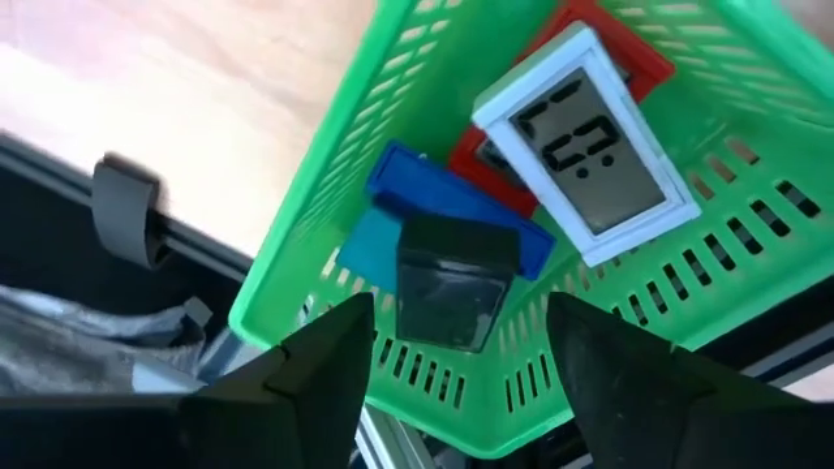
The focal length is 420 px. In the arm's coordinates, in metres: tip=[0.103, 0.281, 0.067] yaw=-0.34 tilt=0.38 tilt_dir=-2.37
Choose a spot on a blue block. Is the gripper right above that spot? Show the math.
Blue block: pixel (409, 186)
Where the gripper would land: (470, 246)
Gap right in the picture ≈ -0.021 m
Gap up in the picture ≈ 0.009 m
Picture right, in the arm's axes = (cos(yaw), sin(yaw)) = (cos(-0.34), sin(-0.34)) = (0.943, -0.333)
Picture up, in the arm's axes = (-sin(yaw), cos(yaw)) = (0.333, 0.943)
Move = gap right * picture right + gap up * picture up = -0.021 * (0.943, -0.333) + 0.009 * (0.333, 0.943) = (-0.017, 0.015) m
Target = tip + move = (0.103, 0.281) + (-0.017, 0.015) = (0.086, 0.296) m
Length of the move = sqrt((-0.017)^2 + 0.015^2) = 0.023 m
Lined up (within 0.02 m)? 0.023 >= 0.02, so no
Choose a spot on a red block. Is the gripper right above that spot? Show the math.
Red block: pixel (647, 67)
Where the gripper would land: (470, 246)
Gap right in the picture ≈ 0.043 m
Gap up in the picture ≈ 0.044 m
Picture right, in the arm's axes = (cos(yaw), sin(yaw)) = (cos(-0.34), sin(-0.34)) = (0.943, -0.333)
Picture up, in the arm's axes = (-sin(yaw), cos(yaw)) = (0.333, 0.943)
Move = gap right * picture right + gap up * picture up = 0.043 * (0.943, -0.333) + 0.044 * (0.333, 0.943) = (0.055, 0.027) m
Target = tip + move = (0.103, 0.281) + (0.055, 0.027) = (0.158, 0.308) m
Length of the move = sqrt(0.055^2 + 0.027^2) = 0.061 m
Lined up (within 0.02 m)? 0.061 >= 0.02, so no
